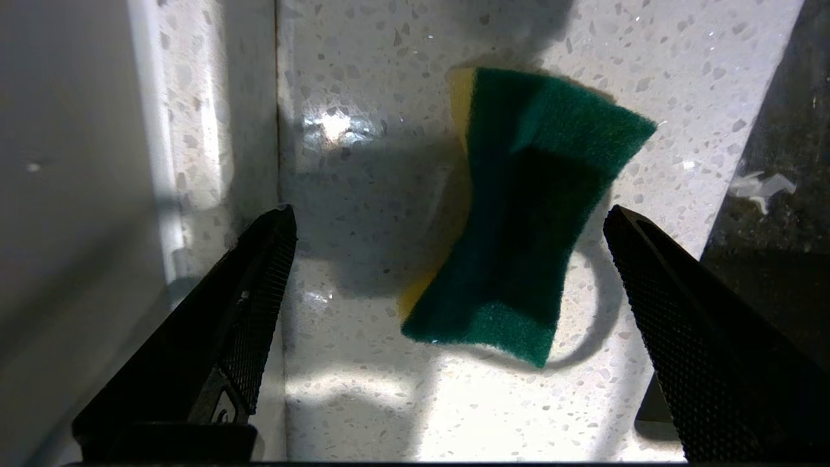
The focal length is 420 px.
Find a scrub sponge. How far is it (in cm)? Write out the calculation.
Location: (519, 213)
Edges: (498, 349), (564, 80)
Size in pixels = √((564 − 498)² + (349 − 80)²) = 277 px
Actual size ≈ 8.4 cm
Depth = focal length × actual size / size in pixels = 420 × 8.4 / 277 = 12.7 cm
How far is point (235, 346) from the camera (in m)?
0.077
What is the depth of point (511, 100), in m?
0.115
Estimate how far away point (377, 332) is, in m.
0.159
